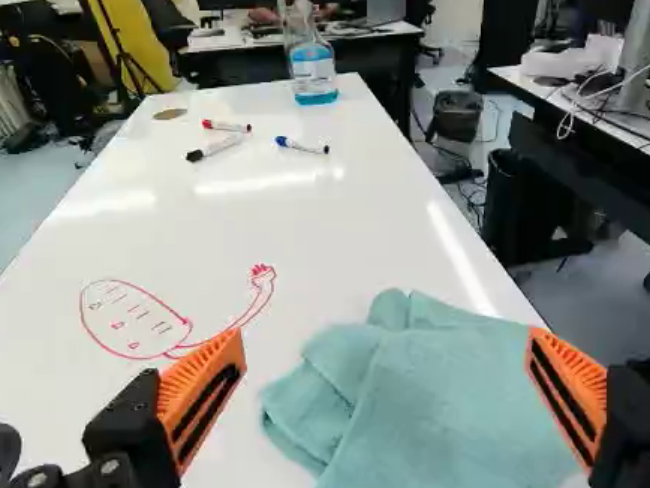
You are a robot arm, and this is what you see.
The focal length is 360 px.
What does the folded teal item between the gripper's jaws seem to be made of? Soft fabric
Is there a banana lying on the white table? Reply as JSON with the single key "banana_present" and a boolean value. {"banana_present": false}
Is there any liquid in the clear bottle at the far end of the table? Yes, there is.
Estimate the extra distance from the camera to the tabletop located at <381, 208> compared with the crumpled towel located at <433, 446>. 11.6 inches
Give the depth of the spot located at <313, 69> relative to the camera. 33.8 inches
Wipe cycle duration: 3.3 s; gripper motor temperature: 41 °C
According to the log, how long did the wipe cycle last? The wipe cycle lasted 3.3 s.
